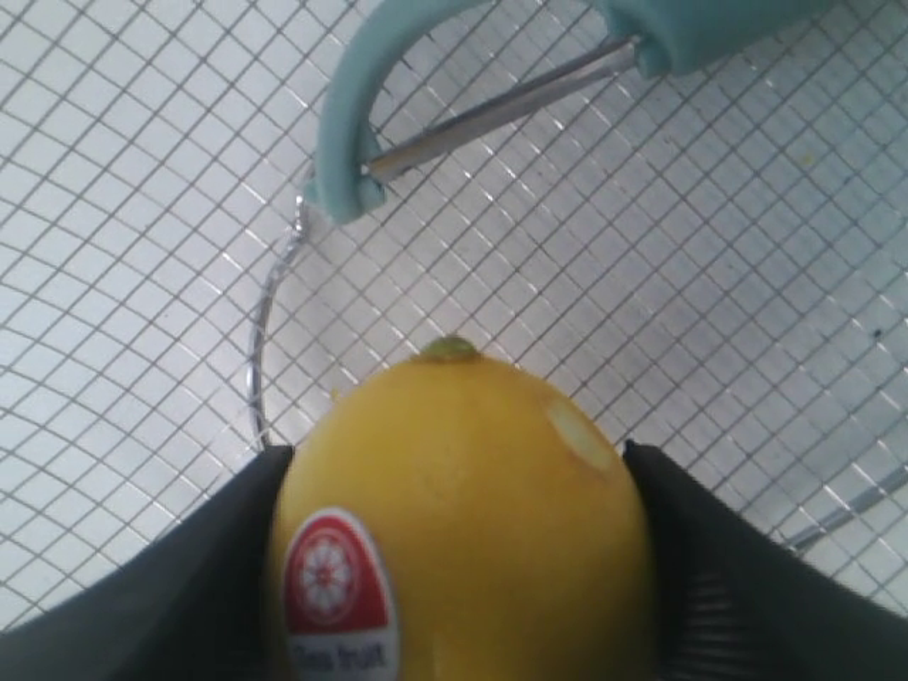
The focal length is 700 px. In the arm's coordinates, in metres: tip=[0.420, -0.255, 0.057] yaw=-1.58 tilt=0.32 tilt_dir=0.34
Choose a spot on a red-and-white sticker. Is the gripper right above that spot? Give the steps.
Red-and-white sticker: pixel (336, 588)
Going straight down, the gripper lands at: (461, 495)
Offset right in the image ~ -0.013 m
Offset up in the image ~ -0.002 m
Image right, in the arm's axes = (cos(yaw), sin(yaw)) = (cos(-1.58), sin(-1.58)) = (-0.009, -1.000)
Image up, in the arm's axes = (-sin(yaw), cos(yaw)) = (1.000, -0.009)
Move = offset right * image right + offset up * image up = -0.013 * (-0.009, -1.000) + (-0.002) * (1.000, -0.009) = (-0.002, 0.013) m
New position = tip + move = (0.420, -0.255) + (-0.002, 0.013) = (0.418, -0.242) m
Length of the move = sqrt((-0.002)**2 + 0.013**2) = 0.013 m
Lined up (within 0.02 m)? 0.013 < 0.02, so yes
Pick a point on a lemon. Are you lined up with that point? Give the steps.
Lemon: pixel (461, 497)
Going straight down, the gripper lands at: (461, 495)
Offset right in the image ~ 0.003 m
Offset up in the image ~ 0.009 m
Image right, in the arm's axes = (cos(yaw), sin(yaw)) = (cos(-1.58), sin(-1.58)) = (-0.009, -1.000)
Image up, in the arm's axes = (-sin(yaw), cos(yaw)) = (1.000, -0.009)
Move = offset right * image right + offset up * image up = 0.003 * (-0.009, -1.000) + 0.009 * (1.000, -0.009) = (0.009, -0.003) m
New position = tip + move = (0.420, -0.255) + (0.009, -0.003) = (0.429, -0.258) m
Length of the move = sqrt(0.009**2 + (-0.003)**2) = 0.009 m
Lined up (within 0.02 m)? 0.009 < 0.02, so yes
